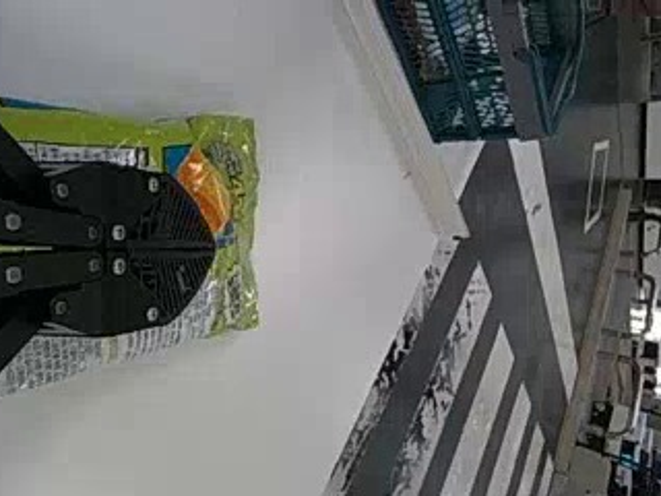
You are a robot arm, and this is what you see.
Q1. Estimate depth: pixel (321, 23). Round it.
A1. 43 centimetres

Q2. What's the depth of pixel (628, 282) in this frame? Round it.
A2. 745 centimetres

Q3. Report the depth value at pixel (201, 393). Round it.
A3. 37 centimetres

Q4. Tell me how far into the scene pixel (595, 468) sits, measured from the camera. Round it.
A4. 544 centimetres

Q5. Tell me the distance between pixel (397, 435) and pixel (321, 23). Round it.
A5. 213 centimetres

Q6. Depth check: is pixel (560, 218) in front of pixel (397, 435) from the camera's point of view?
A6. no

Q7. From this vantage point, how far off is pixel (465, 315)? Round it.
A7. 270 centimetres

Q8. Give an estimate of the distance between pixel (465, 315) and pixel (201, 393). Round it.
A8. 252 centimetres

